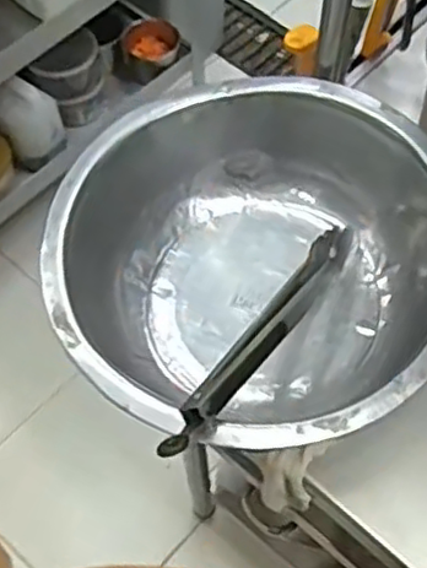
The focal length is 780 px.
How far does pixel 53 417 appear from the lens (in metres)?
1.633

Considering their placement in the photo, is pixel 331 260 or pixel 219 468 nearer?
pixel 331 260

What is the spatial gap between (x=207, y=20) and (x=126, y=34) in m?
0.279

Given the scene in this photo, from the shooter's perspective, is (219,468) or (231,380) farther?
(219,468)

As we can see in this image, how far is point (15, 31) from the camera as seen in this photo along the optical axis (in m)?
1.406

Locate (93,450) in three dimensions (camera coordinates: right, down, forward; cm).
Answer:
(-24.9, 35.1, 166.0)

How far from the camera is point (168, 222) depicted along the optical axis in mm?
785

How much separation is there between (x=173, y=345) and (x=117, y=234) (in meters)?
0.116

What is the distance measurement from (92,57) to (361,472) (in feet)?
3.748

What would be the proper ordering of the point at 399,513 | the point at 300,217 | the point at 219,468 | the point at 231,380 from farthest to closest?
the point at 219,468
the point at 300,217
the point at 399,513
the point at 231,380

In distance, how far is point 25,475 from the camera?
1.641 meters

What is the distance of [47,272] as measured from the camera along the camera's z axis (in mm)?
640

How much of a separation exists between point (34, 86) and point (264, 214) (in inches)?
34.22

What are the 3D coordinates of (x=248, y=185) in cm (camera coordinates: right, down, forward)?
(3.7, -10.1, 79.9)

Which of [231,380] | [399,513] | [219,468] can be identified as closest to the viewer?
[231,380]

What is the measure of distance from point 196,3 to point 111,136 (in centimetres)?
130.0

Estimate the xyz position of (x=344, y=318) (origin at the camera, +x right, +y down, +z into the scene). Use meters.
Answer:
(0.127, 0.033, 0.745)

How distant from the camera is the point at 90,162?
2.275ft

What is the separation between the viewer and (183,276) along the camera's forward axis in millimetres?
772

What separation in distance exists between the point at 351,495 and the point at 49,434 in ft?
3.502

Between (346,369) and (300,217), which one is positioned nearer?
(346,369)

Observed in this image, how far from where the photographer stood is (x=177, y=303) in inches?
29.70

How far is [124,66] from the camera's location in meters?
1.792
